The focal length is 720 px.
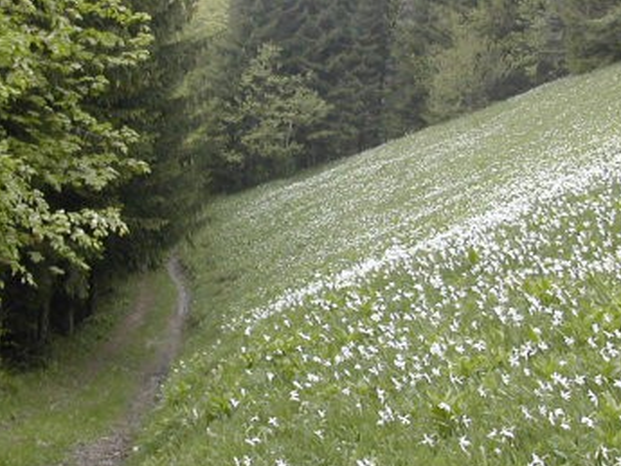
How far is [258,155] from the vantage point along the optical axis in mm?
64137

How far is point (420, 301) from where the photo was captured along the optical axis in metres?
10.4

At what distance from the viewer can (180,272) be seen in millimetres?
38968

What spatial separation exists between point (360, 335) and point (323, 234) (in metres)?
17.5

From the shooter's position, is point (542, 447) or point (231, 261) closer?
point (542, 447)

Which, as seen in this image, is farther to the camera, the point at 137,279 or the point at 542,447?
the point at 137,279

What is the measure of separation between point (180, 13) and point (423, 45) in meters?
43.5

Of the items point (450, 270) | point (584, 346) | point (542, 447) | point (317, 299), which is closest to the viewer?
point (542, 447)

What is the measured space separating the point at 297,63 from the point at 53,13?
57974mm

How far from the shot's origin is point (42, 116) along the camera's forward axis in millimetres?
15454

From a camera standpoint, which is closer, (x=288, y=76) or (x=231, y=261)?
(x=231, y=261)

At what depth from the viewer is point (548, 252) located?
10211 millimetres

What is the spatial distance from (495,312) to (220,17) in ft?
181

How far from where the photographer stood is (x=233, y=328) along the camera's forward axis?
1693 centimetres

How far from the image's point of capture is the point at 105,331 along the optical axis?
991 inches

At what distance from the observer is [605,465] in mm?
4683

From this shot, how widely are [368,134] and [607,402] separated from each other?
64.1 metres

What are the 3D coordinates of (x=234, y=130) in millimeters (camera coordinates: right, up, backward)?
(-6795, 9285, -64515)

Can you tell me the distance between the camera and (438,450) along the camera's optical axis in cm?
601

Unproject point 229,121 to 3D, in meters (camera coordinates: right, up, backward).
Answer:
(-7.10, 9.83, -62.81)

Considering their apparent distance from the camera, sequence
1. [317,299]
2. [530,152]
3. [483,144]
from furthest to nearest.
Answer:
[483,144] > [530,152] > [317,299]

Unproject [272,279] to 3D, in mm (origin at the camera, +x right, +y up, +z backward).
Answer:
(-1198, -1449, -23113)

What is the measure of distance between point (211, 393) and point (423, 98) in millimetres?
53736
